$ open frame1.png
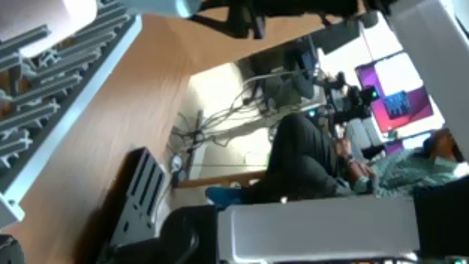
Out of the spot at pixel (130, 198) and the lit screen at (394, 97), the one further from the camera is the lit screen at (394, 97).
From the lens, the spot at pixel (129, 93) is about 2.5 ft away.
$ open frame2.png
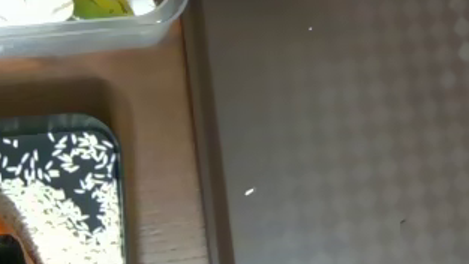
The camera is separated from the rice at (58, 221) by 1.0 ft.
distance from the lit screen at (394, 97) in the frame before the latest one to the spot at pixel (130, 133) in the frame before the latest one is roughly 8.7 ft
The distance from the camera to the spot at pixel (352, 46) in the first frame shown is 10.7 ft.
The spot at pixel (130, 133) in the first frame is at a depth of 2.4 ft.
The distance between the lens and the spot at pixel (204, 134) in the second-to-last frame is 10.4 ft.
